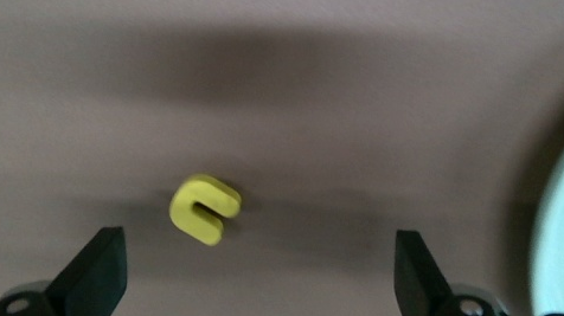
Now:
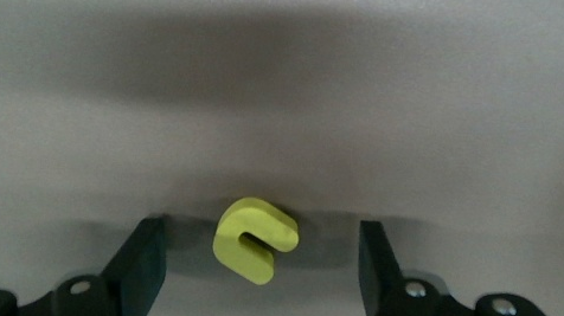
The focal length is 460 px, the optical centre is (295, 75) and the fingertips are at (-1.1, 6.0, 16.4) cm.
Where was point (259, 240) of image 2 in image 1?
[208, 208]
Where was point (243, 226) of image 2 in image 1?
[194, 197]
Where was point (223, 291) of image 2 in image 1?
[181, 252]
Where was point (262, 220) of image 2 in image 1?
[209, 192]
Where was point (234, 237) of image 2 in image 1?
[187, 205]
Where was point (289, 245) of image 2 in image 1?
[232, 212]
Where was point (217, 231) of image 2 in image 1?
[173, 200]
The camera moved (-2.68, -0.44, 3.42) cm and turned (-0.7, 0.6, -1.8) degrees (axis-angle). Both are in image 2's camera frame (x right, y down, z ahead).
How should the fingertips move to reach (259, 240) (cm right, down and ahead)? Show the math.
Same point in image 1: (208, 208)
Lens distortion: small
Corrected for the turn = (208, 208) rotated by (0.7, -0.6, 1.8) degrees = (199, 199)
Parallax in x = 199 − 259 = -60 px
Pixels from centre = 199 − 295 = -96 px
Depth = (focal length × move right − pixels from centre × move ahead) ÷ parallax = (460 × (-2.68) − (-96) × 3.42) ÷ (-60) = (-1232.8 − (-328.32)) ÷ (-60) = -904.48 ÷ (-60) = 15.1 cm
Right of the camera = (x − centre x) × depth ÷ focal length = (259 − 295) × 15.1 ÷ 460 = -1.2 cm
Down from the camera = (y − centre y) × depth ÷ focal length = (240 − 75) × 15.1 ÷ 460 = 5.4 cm
Offset = (right, down, depth) − fingertips = (-1.2, 5.4, 15.1) − (-1.1, 6.0, 16.4) = (-0.1, -0.6, -1.3) cm
Is that point where the fingertips would close? yes
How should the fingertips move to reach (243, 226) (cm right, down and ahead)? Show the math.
Same point in image 1: (194, 197)
Lens distortion: small
Corrected for the turn = (194, 197) rotated by (0.7, -0.6, 1.8) degrees = (186, 188)
Parallax in x = 186 − 243 = -57 px
Pixels from centre = 186 − 295 = -109 px
Depth = (focal length × move right − pixels from centre × move ahead) ÷ parallax = (460 × (-2.68) − (-109) × 3.42) ÷ (-57) = (-1232.8 − (-372.78)) ÷ (-57) = -860.02 ÷ (-57) = 15.1 cm
Right of the camera = (x − centre x) × depth ÷ focal length = (243 − 295) × 15.1 ÷ 460 = -1.7 cm
Down from the camera = (y − centre y) × depth ÷ focal length = (226 − 75) × 15.1 ÷ 460 = 5.0 cm
Offset = (right, down, depth) − fingertips = (-1.7, 5.0, 15.1) − (-1.1, 6.0, 16.4) = (-0.6, -1.0, -1.3) cm
Is that point where the fingertips would close? maybe
